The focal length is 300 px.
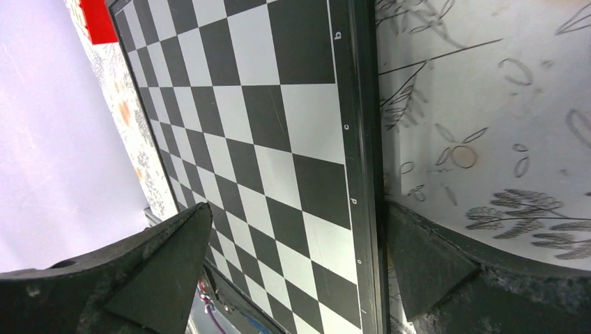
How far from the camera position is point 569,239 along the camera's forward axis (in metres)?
0.098

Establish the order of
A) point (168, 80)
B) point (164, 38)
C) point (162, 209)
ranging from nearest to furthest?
1. point (164, 38)
2. point (168, 80)
3. point (162, 209)

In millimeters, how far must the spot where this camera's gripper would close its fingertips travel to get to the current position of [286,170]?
34

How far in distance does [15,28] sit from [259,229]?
724mm

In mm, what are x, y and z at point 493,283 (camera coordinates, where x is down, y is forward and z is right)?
(25, 66, 43)

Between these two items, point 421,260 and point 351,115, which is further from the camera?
point 351,115

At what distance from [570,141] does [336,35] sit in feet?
0.281

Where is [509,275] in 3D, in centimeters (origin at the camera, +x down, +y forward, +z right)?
(2.1, 6.1, 4.3)

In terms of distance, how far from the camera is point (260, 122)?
0.593ft

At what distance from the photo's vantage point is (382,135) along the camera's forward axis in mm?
139

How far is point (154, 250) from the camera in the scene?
92mm

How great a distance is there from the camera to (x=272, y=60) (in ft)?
0.497

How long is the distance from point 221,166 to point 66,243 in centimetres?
65.7

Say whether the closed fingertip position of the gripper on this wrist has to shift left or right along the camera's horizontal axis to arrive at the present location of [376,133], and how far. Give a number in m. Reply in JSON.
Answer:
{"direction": "right", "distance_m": 0.035}

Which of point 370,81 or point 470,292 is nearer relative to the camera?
point 470,292

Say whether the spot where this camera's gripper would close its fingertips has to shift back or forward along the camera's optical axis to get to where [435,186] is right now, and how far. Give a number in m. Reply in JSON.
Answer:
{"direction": "back", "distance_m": 0.021}

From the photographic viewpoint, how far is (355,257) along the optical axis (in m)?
0.158

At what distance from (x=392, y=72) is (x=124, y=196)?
2.568ft

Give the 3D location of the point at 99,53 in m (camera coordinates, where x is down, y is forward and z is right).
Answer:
(-0.200, 0.512, -0.342)

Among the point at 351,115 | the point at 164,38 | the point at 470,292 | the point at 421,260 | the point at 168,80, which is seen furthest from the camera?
the point at 168,80

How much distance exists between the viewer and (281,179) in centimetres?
18.5

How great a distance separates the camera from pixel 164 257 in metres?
0.098

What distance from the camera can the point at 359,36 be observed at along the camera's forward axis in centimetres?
11.6

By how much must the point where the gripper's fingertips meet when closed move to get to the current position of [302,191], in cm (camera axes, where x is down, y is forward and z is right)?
(-0.6, 2.3, 0.3)

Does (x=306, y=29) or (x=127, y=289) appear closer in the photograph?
(x=127, y=289)

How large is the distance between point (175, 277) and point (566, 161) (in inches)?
5.25

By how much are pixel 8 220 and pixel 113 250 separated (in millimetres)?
760
